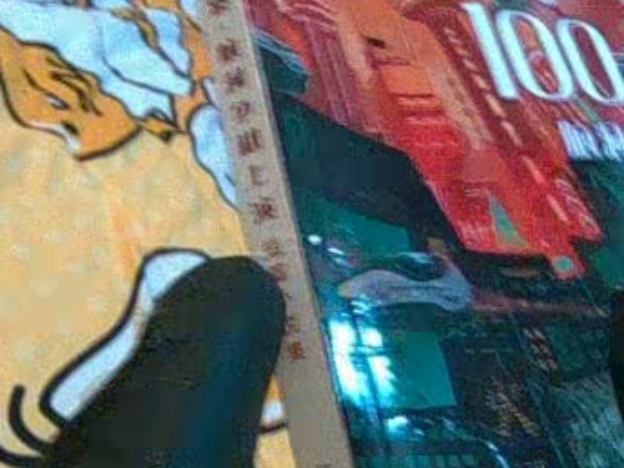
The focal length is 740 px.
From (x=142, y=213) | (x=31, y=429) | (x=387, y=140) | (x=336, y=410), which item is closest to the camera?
(x=336, y=410)

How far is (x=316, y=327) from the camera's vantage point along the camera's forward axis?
4.32 inches

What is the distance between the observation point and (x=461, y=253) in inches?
4.99

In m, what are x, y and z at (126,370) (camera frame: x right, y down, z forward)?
(-0.019, 0.014, 0.078)

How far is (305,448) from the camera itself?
10.9 cm

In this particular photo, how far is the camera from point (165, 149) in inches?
23.43

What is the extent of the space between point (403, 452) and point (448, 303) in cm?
2.6

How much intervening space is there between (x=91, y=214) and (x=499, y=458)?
39.0 centimetres

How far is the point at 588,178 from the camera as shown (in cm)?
14.8

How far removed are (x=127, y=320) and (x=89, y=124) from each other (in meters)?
0.182

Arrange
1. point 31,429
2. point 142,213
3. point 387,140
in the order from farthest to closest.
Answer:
point 142,213 > point 31,429 > point 387,140

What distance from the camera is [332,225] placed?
0.117 m

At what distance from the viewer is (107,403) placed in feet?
0.237

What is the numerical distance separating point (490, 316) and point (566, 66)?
0.216 ft

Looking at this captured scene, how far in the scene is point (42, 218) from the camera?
17.00 inches

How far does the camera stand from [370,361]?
4.40 inches

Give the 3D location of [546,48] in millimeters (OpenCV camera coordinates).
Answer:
(51, -40, 157)

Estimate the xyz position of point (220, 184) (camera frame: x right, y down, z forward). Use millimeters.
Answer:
(-74, -41, 621)

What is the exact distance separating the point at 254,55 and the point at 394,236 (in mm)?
37

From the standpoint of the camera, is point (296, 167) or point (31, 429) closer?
point (296, 167)

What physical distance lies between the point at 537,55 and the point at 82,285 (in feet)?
1.048

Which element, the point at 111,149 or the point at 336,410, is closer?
the point at 336,410

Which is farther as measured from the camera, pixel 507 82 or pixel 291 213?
pixel 507 82
